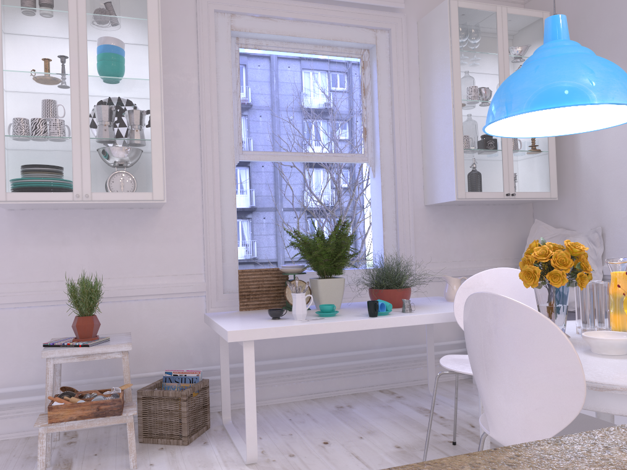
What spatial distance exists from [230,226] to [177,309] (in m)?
0.60

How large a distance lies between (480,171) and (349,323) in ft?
5.25

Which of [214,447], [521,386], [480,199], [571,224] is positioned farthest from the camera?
[571,224]

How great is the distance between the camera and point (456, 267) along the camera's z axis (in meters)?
3.94

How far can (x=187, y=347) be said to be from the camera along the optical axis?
331 cm

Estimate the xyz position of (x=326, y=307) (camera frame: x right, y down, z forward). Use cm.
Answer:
(7, 36, 274)

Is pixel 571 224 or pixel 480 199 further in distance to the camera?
pixel 571 224

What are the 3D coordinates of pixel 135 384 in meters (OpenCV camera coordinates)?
(-1.04, 0.88, 3.21)

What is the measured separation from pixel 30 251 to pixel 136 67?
46.4 inches

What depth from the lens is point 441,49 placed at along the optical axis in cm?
363

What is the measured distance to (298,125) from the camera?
3746 mm

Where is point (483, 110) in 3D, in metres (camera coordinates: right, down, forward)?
(1.12, -0.82, 3.60)

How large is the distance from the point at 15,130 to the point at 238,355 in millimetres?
1763

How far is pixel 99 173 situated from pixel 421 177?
2145 millimetres

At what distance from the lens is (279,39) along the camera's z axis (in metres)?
3.67

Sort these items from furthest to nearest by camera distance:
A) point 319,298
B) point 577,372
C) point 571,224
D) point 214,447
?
point 571,224 > point 319,298 > point 214,447 > point 577,372

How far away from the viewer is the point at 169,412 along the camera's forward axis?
2.77m

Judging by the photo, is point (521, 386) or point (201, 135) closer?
point (521, 386)

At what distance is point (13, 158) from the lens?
8.81ft

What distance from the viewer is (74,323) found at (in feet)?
8.76

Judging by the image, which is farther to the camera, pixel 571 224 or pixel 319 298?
pixel 571 224

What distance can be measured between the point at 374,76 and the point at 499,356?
288cm

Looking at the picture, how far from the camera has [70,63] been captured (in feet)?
9.12
